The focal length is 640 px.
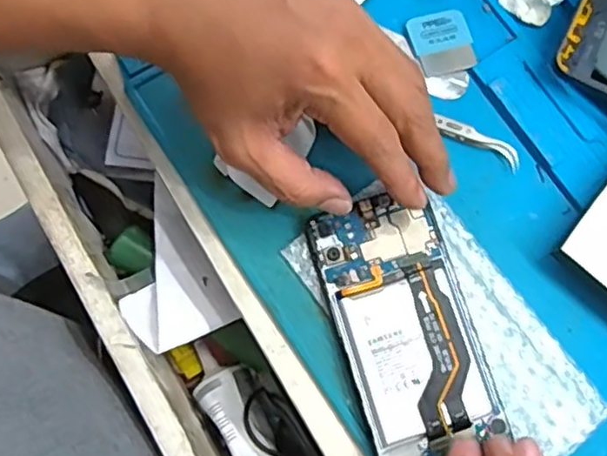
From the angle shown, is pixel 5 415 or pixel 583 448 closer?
pixel 5 415

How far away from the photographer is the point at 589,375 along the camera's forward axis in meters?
0.353

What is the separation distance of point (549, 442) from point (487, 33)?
249 millimetres

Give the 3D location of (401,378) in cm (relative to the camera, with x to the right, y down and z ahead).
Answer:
(5.3, 8.1, 34.5)

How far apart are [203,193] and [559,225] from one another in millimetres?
213

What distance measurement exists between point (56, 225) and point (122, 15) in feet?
0.501

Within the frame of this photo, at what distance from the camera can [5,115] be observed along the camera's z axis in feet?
1.343

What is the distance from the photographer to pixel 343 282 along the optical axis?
35.7 cm

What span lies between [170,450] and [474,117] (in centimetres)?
26.6

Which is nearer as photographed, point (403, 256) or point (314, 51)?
point (314, 51)

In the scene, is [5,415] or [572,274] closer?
[5,415]

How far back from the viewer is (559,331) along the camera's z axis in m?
0.361

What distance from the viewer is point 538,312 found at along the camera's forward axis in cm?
36.3

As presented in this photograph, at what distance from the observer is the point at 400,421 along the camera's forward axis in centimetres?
34.2

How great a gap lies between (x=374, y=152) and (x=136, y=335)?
0.188 metres

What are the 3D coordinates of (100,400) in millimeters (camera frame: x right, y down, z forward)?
(-110, 94, 365)

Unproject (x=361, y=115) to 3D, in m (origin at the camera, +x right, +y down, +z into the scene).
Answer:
(0.027, -0.052, 0.290)

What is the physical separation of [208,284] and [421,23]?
0.700 ft

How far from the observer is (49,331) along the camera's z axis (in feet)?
1.251

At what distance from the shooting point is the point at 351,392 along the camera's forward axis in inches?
13.85

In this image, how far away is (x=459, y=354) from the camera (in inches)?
13.58
